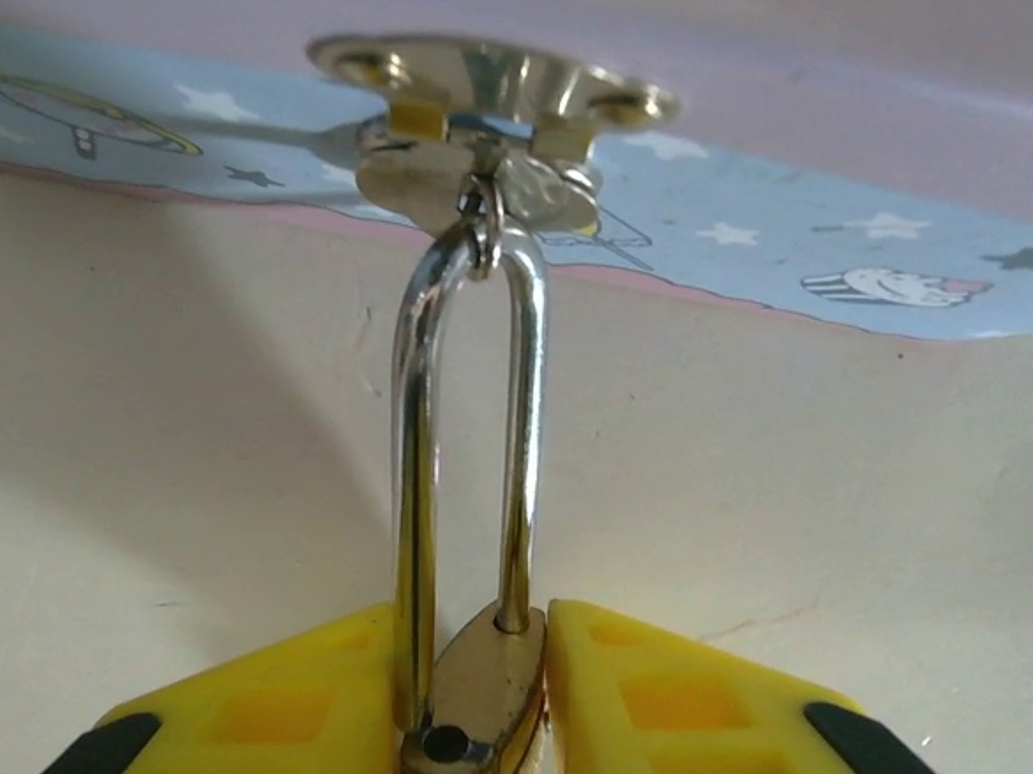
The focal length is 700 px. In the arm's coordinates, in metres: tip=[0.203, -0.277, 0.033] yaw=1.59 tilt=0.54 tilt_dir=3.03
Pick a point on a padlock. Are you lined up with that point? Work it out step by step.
Padlock: pixel (472, 709)
Going straight down, the gripper lands at: (481, 633)
Error right in the picture ≈ -0.002 m
Error up in the picture ≈ -0.004 m
Picture right, in the arm's axes = (cos(yaw), sin(yaw)) = (cos(1.59), sin(1.59)) = (-0.019, 1.000)
Picture up, in the arm's axes = (-sin(yaw), cos(yaw)) = (-1.000, -0.019)
Move = error right * picture right + error up * picture up = -0.002 * (-0.019, 1.000) + (-0.004) * (-1.000, -0.019) = (0.004, -0.002) m
Goal = tip + move = (0.203, -0.277) + (0.004, -0.002) = (0.207, -0.279) m
Distance to move = sqrt(0.004^2 + (-0.002)^2) = 0.004 m
Lined up (within 0.02 m)? 0.004 < 0.02, so yes
